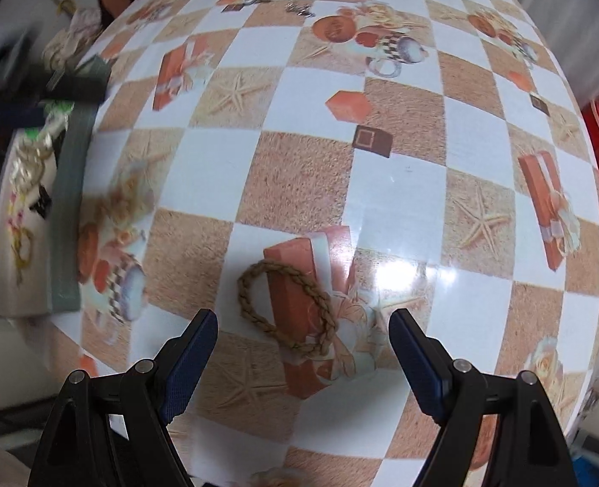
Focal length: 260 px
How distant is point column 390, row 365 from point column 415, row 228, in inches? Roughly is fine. about 3 inches
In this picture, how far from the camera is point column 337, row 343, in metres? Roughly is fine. about 0.14 metres
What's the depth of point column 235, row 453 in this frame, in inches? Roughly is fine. about 5 inches
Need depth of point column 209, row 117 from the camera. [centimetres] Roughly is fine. about 17 centimetres
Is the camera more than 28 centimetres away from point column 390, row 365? nope
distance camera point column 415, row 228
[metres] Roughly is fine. about 0.14 metres
